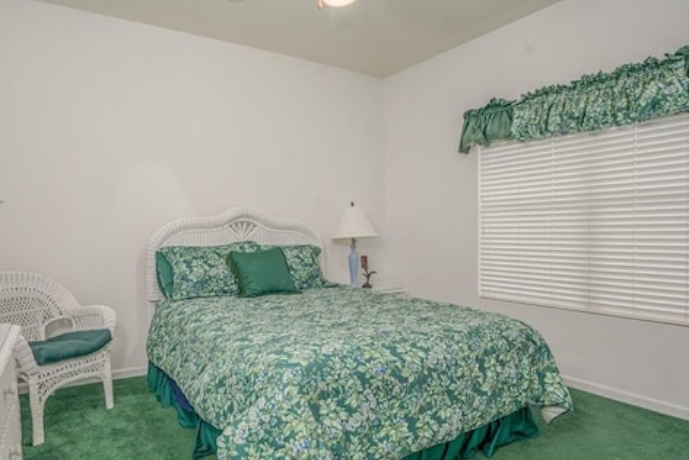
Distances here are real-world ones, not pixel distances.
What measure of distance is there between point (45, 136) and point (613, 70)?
409 centimetres

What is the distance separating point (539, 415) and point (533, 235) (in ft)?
4.79

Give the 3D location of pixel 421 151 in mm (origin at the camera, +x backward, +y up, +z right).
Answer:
(-4649, 809, 764)

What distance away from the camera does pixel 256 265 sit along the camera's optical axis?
3.36 m

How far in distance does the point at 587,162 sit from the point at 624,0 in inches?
42.6

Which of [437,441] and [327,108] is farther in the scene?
[327,108]

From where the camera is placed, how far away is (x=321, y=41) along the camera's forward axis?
4004 millimetres

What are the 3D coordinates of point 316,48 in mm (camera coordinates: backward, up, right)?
(-4172, 1708, -288)

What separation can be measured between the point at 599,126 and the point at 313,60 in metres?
2.60

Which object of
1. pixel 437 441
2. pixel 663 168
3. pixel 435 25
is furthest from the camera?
pixel 435 25

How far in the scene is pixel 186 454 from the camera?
7.28 ft

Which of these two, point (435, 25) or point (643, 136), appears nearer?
point (643, 136)

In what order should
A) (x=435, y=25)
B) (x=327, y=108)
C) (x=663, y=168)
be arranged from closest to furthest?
(x=663, y=168) < (x=435, y=25) < (x=327, y=108)

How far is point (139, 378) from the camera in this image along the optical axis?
3363 mm

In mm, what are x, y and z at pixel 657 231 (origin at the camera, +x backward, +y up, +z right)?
(-3106, -14, 2022)

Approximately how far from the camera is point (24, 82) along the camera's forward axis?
3.02 meters

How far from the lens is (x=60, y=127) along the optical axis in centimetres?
316

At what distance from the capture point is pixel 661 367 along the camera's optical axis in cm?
306

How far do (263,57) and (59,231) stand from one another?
2412mm

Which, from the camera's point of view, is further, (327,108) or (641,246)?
(327,108)

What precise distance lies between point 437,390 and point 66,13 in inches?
145

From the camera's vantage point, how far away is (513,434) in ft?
8.36

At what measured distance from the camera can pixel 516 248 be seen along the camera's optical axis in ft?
12.8
